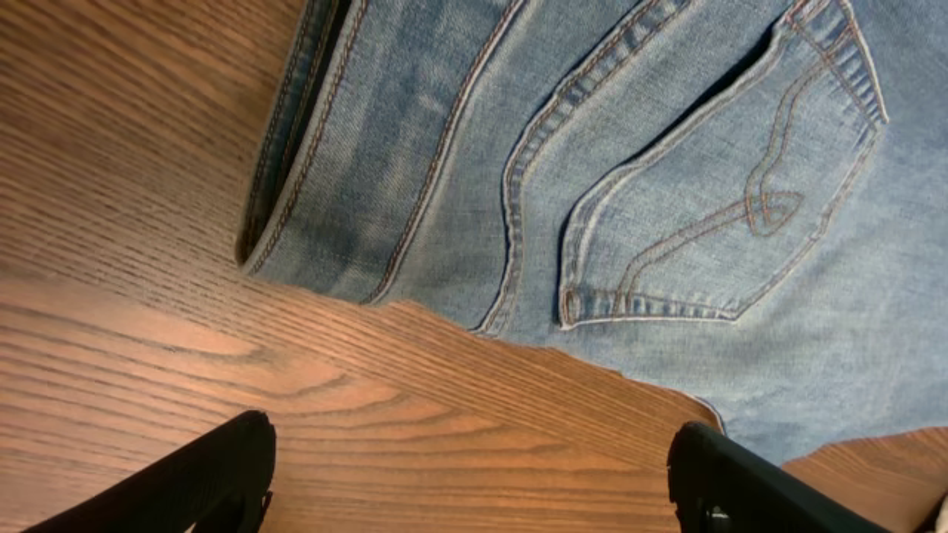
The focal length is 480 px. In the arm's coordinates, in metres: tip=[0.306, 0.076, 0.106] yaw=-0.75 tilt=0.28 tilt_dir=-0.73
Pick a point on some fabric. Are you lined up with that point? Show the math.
Fabric: pixel (630, 176)
Spot straight below the gripper: (394, 234)
Gap right in the image ~ 0.104 m
Gap up in the image ~ 0.018 m
Image right, in the arm's axes = (cos(yaw), sin(yaw)) = (cos(-0.75), sin(-0.75)) = (0.732, -0.682)
Image up, in the arm's axes = (-sin(yaw), cos(yaw)) = (0.682, 0.732)
Move = gap right * image right + gap up * image up = 0.104 * (0.732, -0.682) + 0.018 * (0.682, 0.732) = (0.088, -0.058) m
Goal = tip + move = (0.306, 0.076) + (0.088, -0.058) = (0.394, 0.018) m
Length of the move = sqrt(0.088**2 + (-0.058)**2) = 0.105 m
Lined up (within 0.02 m)? 0.105 >= 0.02, so no
